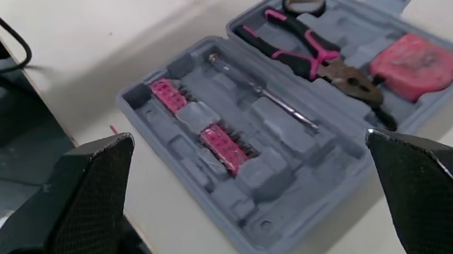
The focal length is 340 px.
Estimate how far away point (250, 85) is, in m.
0.305
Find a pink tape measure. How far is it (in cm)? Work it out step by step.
Position in the image: (414, 67)
Endpoints: (390, 46), (443, 88)
Size in the image = √((443 - 390)² + (88 - 46)²) = 68 px
True size ≈ 5.7 cm
Depth = focal length · true size / size in the image = 340 · 5.7 / 68 = 28.5 cm
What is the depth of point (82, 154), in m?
0.076
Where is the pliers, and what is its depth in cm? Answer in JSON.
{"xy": [324, 65], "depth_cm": 30.3}
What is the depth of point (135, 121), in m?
0.297
